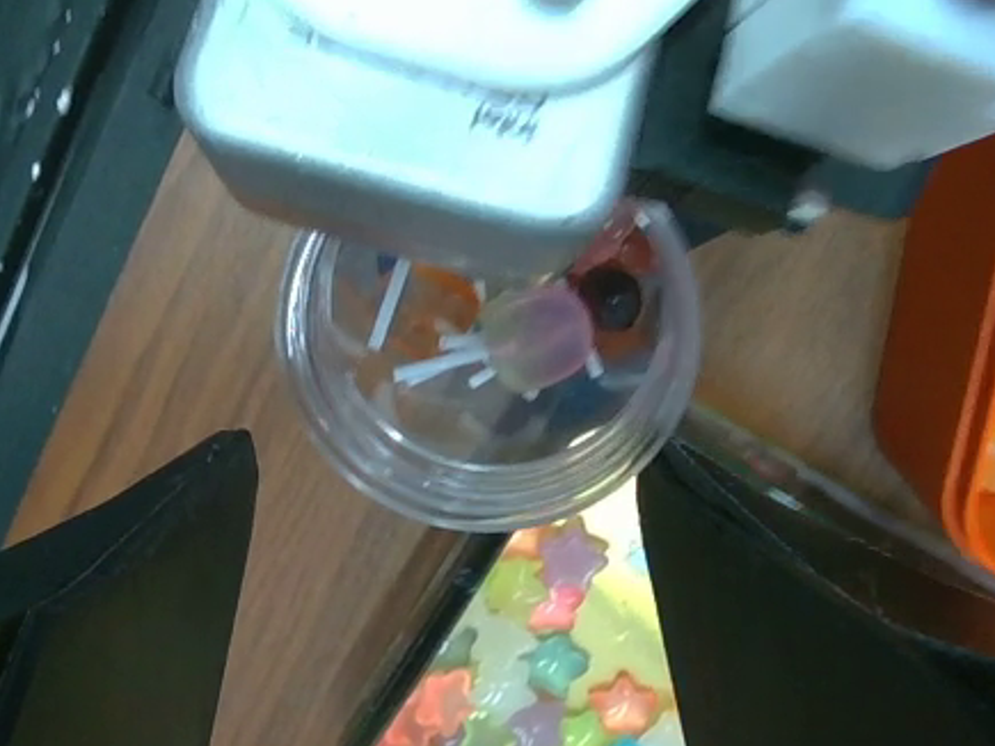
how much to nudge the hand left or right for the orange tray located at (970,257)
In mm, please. Right: 122 millimetres.
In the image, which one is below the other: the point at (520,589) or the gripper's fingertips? The point at (520,589).
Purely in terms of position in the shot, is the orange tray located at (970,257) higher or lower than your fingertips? Higher.
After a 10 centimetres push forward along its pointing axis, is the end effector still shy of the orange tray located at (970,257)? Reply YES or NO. NO.
